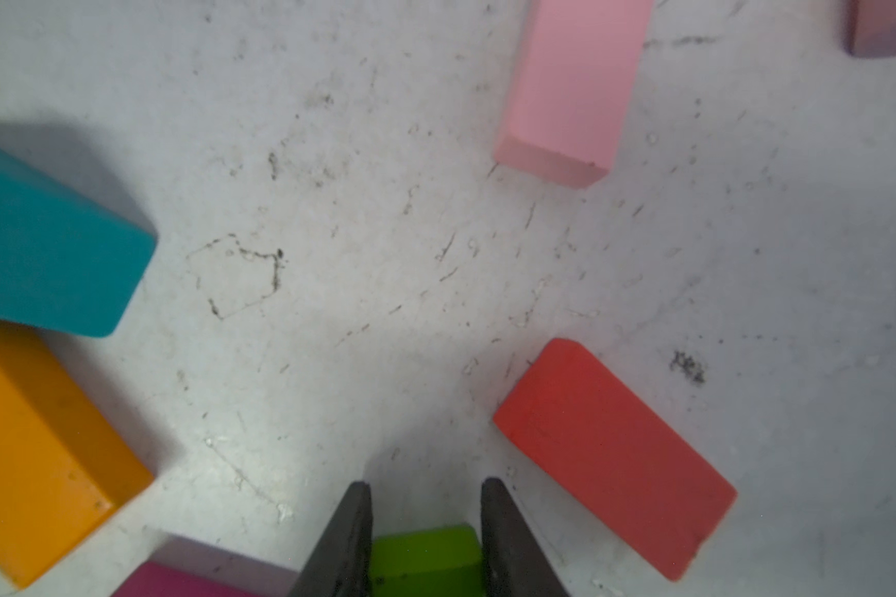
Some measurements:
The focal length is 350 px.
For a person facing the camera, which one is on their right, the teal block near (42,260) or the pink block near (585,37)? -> The teal block
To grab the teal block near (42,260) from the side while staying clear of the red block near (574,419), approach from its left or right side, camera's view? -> Left
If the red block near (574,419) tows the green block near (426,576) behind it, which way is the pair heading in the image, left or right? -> Right
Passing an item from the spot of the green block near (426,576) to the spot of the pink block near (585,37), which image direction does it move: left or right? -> Right
